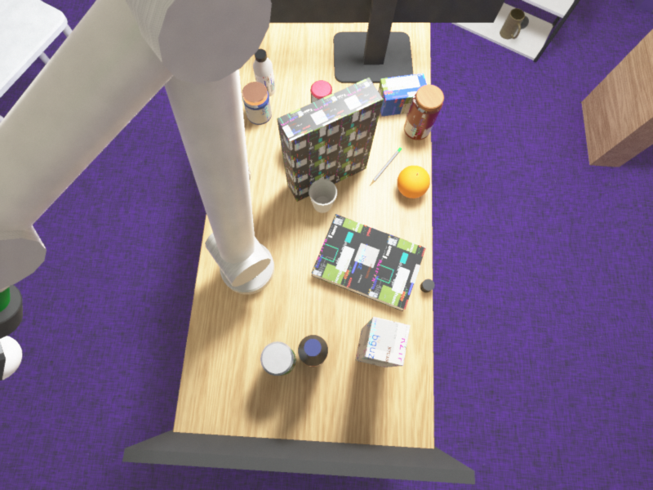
Q: Next: the box at (329, 136) or the cup at (322, 195), which is closer to the camera?
A: The box.
Q: How far is the point at (320, 181) from me, looking through this camera? A rough figure will do. Write numbers in words.
A: One hundred two centimetres.
Q: what is distance of the point at (508, 231) to the camera
A rough figure will do. Write numbers in words.
A: One hundred seventy-three centimetres.
Q: Find the distance between the point at (210, 241) and the camera. A rough figure will do. Write numbers in words.
A: Eighty-six centimetres.
